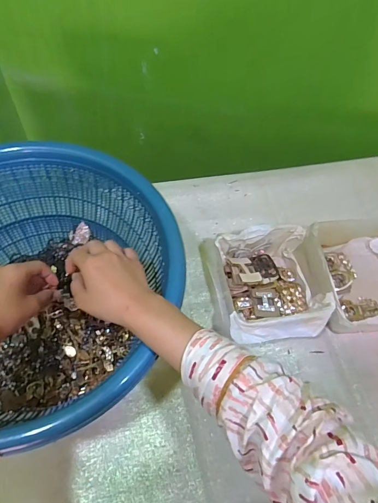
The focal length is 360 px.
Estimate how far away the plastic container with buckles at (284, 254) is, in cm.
59.2
